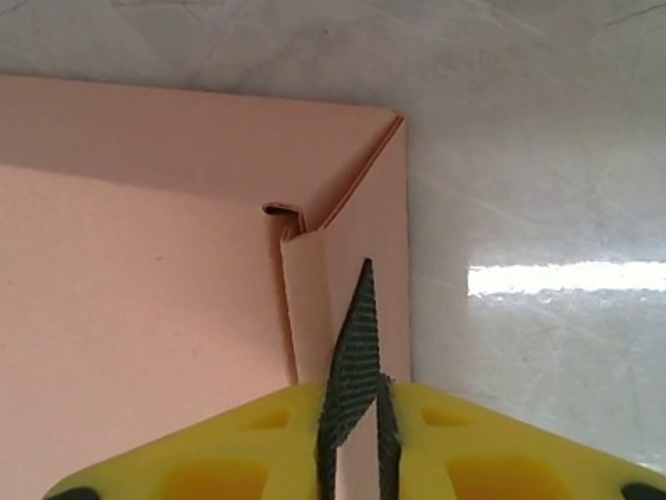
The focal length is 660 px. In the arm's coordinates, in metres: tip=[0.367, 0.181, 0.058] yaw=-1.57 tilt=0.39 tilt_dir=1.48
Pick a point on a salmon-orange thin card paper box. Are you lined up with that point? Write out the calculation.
Salmon-orange thin card paper box: at (67, 270)
Going straight down, the gripper lands at: (385, 359)
Error right in the image ~ -0.056 m
Error up in the image ~ 0.008 m
Image right, in the arm's axes = (cos(yaw), sin(yaw)) = (cos(-1.57), sin(-1.57)) = (0.001, -1.000)
Image up, in the arm's axes = (-sin(yaw), cos(yaw)) = (1.000, 0.001)
Move = error right * image right + error up * image up = -0.056 * (0.001, -1.000) + 0.008 * (1.000, 0.001) = (0.008, 0.056) m
New position = tip + move = (0.367, 0.181) + (0.008, 0.056) = (0.375, 0.237) m
Length of the move = sqrt(0.008**2 + 0.056**2) = 0.057 m
Lined up (within 0.02 m)? 0.057 >= 0.02, so no
